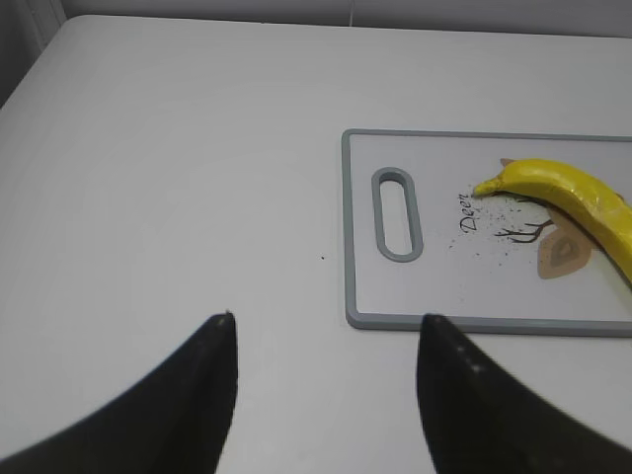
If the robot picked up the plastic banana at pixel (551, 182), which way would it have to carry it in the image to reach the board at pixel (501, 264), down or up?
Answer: Down
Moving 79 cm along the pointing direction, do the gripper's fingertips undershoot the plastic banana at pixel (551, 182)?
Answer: No
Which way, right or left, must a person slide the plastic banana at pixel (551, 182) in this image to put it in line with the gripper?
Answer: Left
